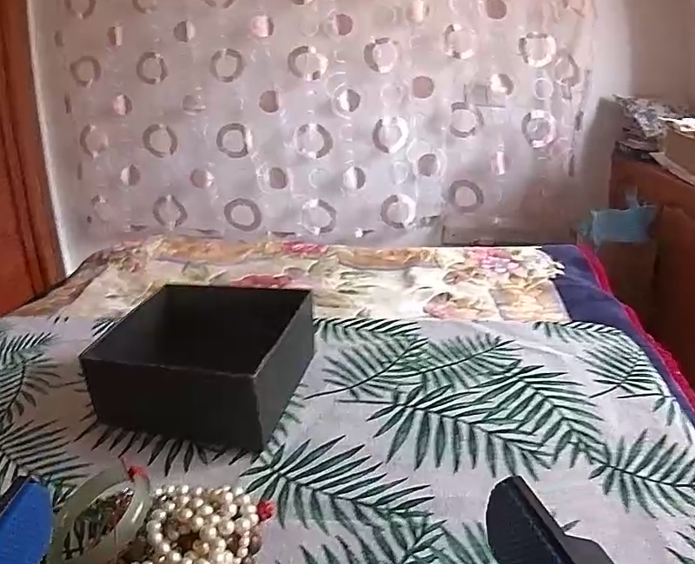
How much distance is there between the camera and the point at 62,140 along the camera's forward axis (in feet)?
7.08

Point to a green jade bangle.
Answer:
[102, 522]

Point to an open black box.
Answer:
[201, 362]

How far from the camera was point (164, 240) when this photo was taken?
5.137ft

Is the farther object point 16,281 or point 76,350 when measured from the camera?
point 16,281

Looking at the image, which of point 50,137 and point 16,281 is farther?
point 50,137

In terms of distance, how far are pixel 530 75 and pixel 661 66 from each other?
0.66 meters

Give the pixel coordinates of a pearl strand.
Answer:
(197, 535)

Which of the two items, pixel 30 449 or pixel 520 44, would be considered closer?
pixel 30 449

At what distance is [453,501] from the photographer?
0.28 m

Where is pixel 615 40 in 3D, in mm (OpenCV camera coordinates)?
(1175, -1046, 1923)

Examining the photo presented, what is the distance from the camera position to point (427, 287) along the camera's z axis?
4.339ft

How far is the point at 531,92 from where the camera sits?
2.02 meters

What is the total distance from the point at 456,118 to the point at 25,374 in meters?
1.99

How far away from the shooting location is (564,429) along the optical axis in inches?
12.95

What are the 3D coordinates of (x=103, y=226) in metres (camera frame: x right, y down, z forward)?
(-1.125, -0.277, 2.310)

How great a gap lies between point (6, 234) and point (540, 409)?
138.2 cm

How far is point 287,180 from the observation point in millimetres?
2225

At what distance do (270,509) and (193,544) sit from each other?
0.172 ft

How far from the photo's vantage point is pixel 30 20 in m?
1.94
